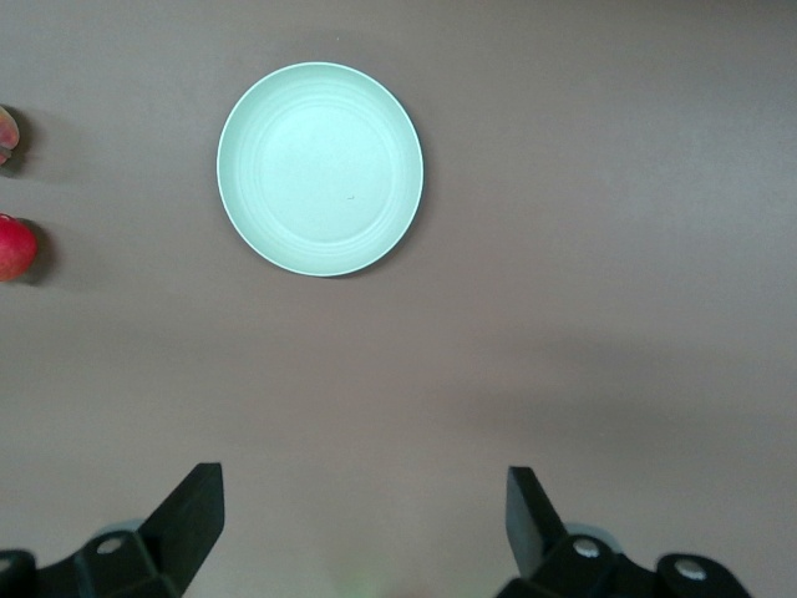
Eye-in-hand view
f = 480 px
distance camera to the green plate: 54.7 cm
